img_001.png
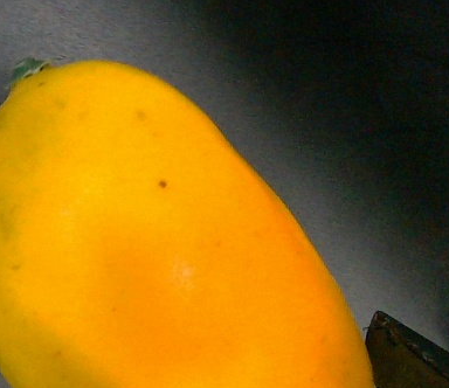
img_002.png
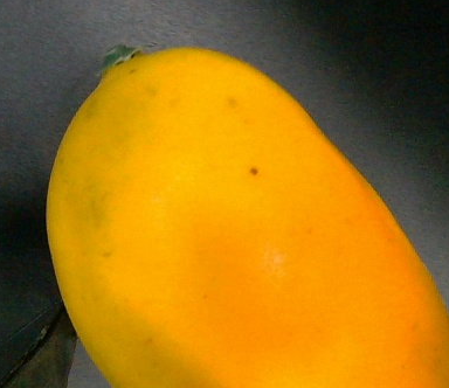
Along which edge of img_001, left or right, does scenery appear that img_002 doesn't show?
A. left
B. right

B.

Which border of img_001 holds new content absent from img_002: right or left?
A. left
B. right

B.

